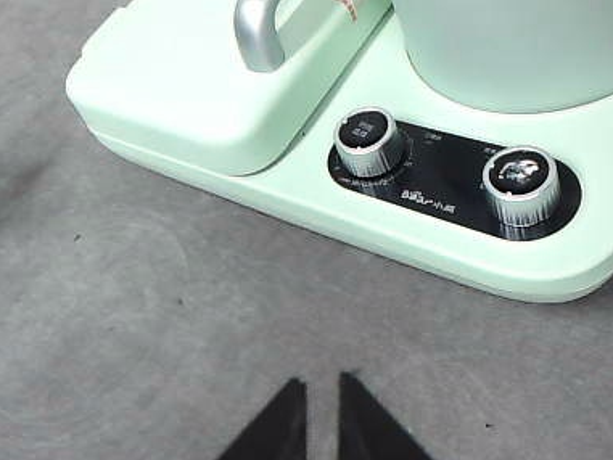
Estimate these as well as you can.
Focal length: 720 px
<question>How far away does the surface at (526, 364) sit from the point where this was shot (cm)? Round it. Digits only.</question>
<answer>36</answer>
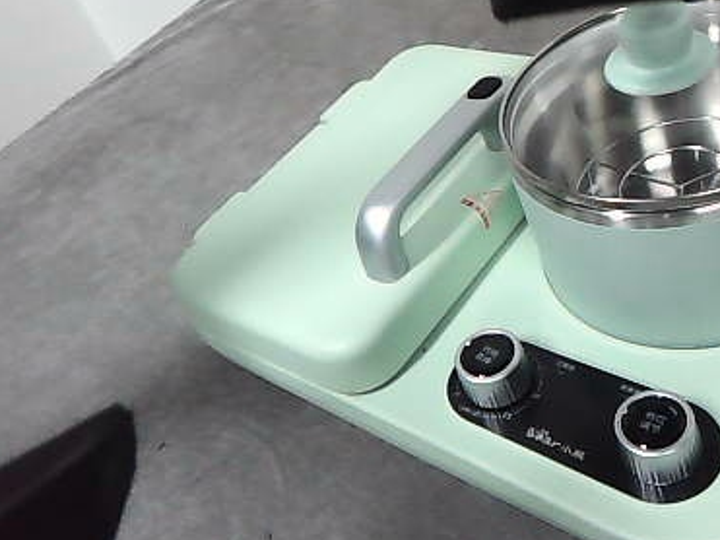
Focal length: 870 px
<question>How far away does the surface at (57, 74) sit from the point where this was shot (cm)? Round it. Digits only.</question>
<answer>148</answer>
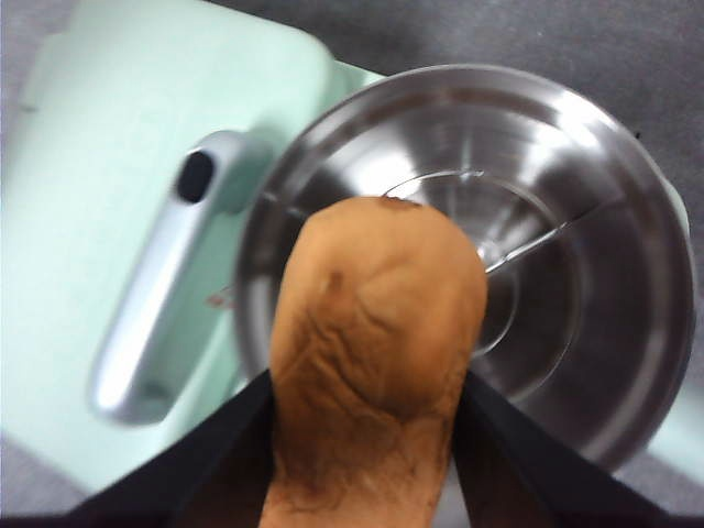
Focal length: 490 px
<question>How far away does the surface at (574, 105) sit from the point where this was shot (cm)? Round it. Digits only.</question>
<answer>16</answer>
